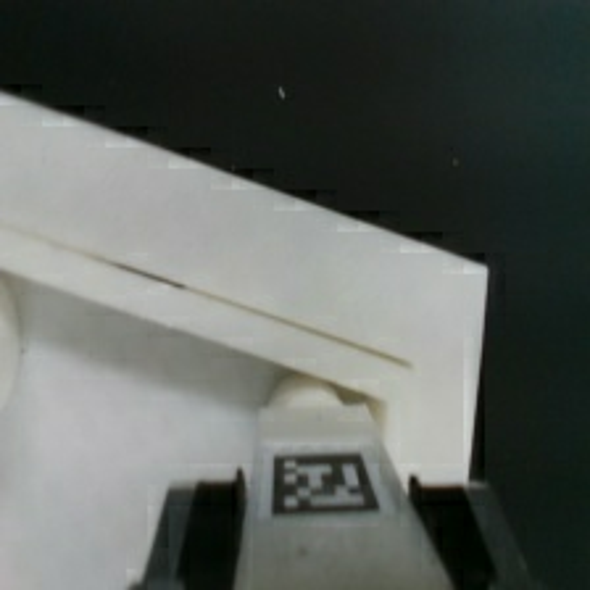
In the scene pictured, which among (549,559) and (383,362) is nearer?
(383,362)

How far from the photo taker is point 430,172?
151 millimetres

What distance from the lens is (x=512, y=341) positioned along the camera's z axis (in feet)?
0.505

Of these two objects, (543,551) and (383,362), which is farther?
(543,551)

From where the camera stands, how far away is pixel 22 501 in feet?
0.463

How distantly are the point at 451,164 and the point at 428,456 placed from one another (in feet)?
0.206

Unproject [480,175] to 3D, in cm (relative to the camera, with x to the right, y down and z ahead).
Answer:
(6.6, -2.4, 15.2)

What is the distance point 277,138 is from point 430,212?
0.187 ft

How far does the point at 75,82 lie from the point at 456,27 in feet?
0.438

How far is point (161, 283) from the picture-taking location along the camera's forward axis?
0.117 m

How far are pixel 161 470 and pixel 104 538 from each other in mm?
23

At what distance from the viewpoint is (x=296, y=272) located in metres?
0.119

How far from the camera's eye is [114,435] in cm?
14.3

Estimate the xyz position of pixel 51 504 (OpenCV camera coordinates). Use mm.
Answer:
(-84, 41, 142)

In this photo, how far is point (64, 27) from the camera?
0.140m

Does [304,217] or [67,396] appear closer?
[304,217]

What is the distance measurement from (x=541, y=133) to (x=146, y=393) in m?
0.151

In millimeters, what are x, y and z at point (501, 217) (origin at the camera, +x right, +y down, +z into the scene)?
(74, -15, 153)

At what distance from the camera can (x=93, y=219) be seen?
0.380ft

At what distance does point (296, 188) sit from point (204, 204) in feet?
0.132

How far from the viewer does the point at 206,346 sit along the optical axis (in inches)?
5.69
